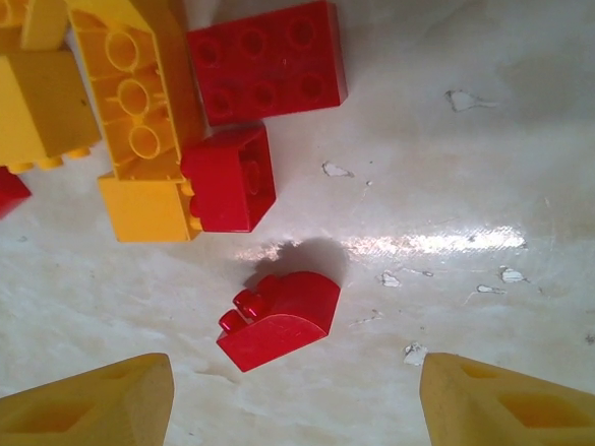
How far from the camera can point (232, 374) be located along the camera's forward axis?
0.223 meters

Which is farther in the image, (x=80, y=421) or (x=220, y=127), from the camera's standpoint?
(x=220, y=127)

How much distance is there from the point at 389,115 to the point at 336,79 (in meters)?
0.029

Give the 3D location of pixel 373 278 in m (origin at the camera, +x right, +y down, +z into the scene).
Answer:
(0.033, 0.024, 0.175)

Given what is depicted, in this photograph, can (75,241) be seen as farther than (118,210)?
Yes

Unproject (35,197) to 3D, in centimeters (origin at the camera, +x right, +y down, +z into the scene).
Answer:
(-13.6, -1.3, 20.4)

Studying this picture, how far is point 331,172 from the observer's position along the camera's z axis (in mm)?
159

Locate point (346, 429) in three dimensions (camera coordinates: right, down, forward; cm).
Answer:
(2.7, 11.4, 22.0)

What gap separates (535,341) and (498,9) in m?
0.131

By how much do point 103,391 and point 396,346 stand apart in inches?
5.71

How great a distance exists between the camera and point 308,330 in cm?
15.5

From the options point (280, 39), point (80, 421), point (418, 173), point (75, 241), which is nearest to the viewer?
point (80, 421)

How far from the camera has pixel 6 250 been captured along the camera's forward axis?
0.742 ft

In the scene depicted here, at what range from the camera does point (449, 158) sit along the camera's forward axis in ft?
0.480

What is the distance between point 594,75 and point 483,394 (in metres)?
0.112

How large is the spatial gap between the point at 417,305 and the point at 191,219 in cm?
10.5

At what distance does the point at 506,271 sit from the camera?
6.27 inches

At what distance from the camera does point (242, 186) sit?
0.446ft

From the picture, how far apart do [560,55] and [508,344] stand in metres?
0.116

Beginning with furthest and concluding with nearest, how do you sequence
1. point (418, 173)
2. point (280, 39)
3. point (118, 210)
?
point (118, 210), point (418, 173), point (280, 39)

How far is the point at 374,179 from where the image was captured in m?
0.156

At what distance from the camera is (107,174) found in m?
0.171

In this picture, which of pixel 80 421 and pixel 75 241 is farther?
pixel 75 241
